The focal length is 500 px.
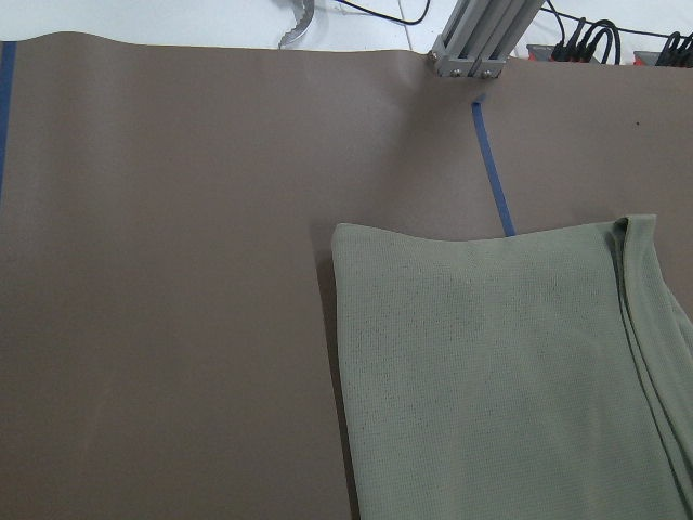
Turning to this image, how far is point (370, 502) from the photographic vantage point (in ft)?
1.068

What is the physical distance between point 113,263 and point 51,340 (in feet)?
0.208

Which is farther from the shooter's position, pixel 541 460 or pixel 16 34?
pixel 16 34

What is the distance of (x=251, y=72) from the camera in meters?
0.442

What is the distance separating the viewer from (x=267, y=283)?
372mm

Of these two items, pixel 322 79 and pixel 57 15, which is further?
pixel 57 15

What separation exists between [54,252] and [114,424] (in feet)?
0.414

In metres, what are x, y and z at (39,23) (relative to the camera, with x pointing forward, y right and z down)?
(0.539, -0.331, -0.258)

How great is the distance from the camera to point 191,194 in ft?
1.267

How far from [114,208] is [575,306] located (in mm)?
373

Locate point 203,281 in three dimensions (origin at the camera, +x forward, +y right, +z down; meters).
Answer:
(0.363, -0.104, 0.013)

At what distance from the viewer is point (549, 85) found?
1.691 ft

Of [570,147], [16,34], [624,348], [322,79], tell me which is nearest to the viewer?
[624,348]

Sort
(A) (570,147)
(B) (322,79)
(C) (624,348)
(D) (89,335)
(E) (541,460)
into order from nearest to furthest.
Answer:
(D) (89,335) < (E) (541,460) < (C) (624,348) < (B) (322,79) < (A) (570,147)

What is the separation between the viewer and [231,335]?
35.2 centimetres

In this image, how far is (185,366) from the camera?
1.108 feet

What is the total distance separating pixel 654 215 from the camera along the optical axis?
1.568ft

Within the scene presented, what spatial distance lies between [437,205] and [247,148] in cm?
16.6

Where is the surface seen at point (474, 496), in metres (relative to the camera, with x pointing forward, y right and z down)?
(0.341, 0.086, 0.158)

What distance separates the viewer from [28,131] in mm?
378

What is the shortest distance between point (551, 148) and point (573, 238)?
95mm

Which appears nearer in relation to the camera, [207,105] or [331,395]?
[331,395]

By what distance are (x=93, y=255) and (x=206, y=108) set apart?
0.497 ft
